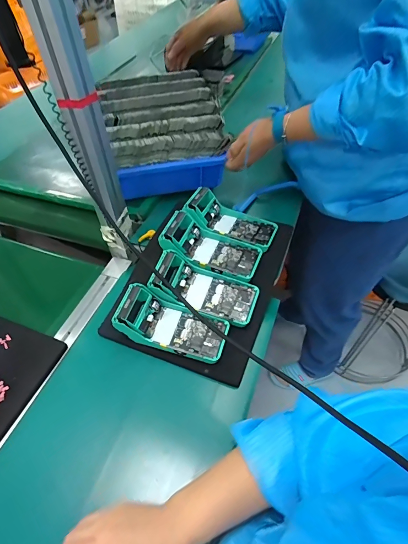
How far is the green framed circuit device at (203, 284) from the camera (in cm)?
53.1
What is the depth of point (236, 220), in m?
0.570
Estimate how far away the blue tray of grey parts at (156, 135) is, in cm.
75.3
